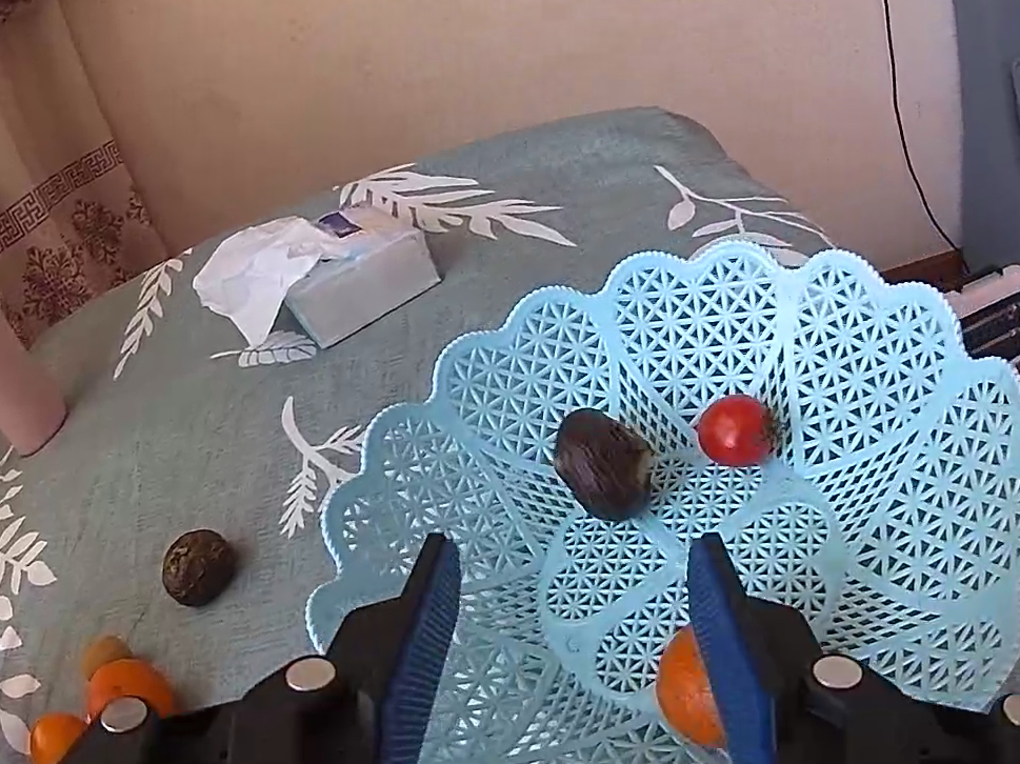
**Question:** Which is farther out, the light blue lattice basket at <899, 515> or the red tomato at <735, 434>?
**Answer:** the red tomato

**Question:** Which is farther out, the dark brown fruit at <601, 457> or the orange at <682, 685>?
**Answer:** the dark brown fruit

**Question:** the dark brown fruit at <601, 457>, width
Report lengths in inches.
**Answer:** roughly 1.5 in

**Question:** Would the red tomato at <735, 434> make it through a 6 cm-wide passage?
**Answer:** yes

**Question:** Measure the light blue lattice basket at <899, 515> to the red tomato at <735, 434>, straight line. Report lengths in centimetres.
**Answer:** roughly 6.4 cm

